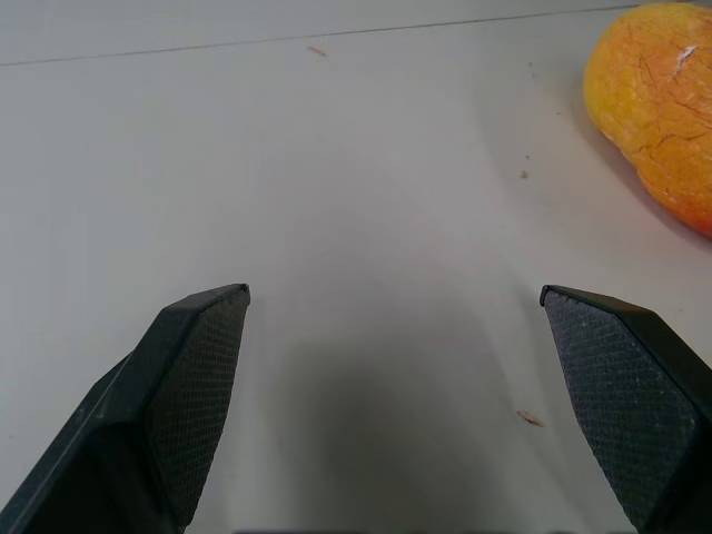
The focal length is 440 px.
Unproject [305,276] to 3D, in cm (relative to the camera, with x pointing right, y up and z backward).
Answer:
(-1.4, -0.2, -12.2)

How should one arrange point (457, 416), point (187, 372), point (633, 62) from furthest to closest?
point (633, 62) → point (457, 416) → point (187, 372)

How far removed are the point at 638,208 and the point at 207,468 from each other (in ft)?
0.489

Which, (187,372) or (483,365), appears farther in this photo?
(483,365)

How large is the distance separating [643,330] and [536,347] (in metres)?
0.044

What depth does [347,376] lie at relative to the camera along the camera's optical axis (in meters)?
0.106

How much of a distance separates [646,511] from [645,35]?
14.4 centimetres

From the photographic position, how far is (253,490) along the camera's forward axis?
0.295 ft

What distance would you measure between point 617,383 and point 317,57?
0.585 ft

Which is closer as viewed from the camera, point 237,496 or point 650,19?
point 237,496

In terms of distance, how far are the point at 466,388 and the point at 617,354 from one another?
4.1 cm

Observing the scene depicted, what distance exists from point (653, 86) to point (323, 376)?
0.133m

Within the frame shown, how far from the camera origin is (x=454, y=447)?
0.098 meters

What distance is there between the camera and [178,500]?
6.6 centimetres

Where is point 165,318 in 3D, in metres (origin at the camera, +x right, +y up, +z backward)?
(-0.032, -0.008, -0.074)

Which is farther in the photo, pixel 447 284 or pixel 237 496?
pixel 447 284

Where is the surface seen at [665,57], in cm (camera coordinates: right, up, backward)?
(9.6, 6.5, -13.4)

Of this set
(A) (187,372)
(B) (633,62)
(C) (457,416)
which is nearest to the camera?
(A) (187,372)

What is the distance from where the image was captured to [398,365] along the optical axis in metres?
0.109

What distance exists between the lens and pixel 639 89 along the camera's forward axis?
0.138m

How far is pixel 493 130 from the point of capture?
0.166 metres

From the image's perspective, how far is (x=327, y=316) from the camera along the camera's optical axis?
11.5 cm

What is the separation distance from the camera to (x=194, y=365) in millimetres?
71
